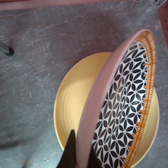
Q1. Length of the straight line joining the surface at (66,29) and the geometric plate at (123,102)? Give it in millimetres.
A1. About 190 mm apart.

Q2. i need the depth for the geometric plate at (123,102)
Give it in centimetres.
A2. Depth: 19.3 cm.

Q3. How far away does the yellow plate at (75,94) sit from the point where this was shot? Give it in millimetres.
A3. That's 170 mm.

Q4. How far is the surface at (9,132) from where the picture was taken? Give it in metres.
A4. Close to 0.173 m.

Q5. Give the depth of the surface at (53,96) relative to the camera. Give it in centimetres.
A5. The surface at (53,96) sits about 19.3 cm away.

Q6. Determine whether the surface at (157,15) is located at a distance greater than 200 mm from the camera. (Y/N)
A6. Y

